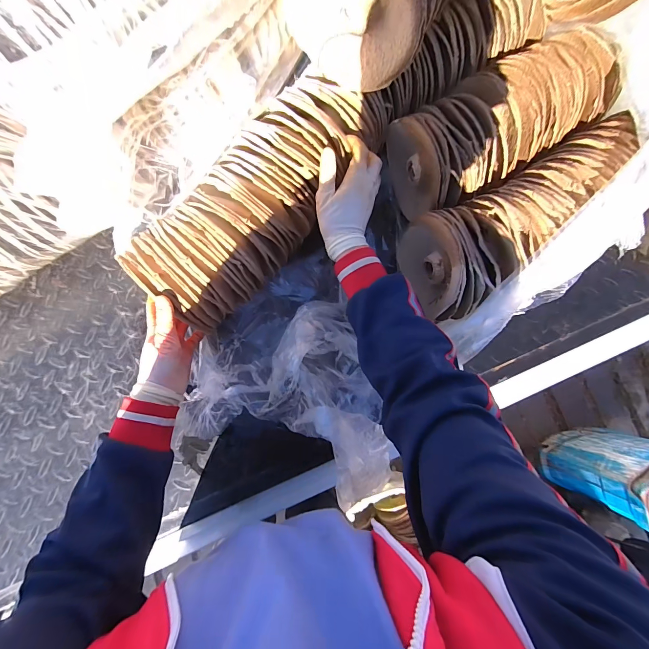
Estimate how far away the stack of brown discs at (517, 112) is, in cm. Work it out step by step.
Edge pixels: (391, 185), (618, 50)
True size ~ 42.5 cm
Apparent size = sqrt((618 - 391)**2 + (185 - 50)**2) = 264 px
Focal length ~ 320 px
Depth = focal length * true size / apparent size = 320 * 42.5 / 264 = 51.5 cm
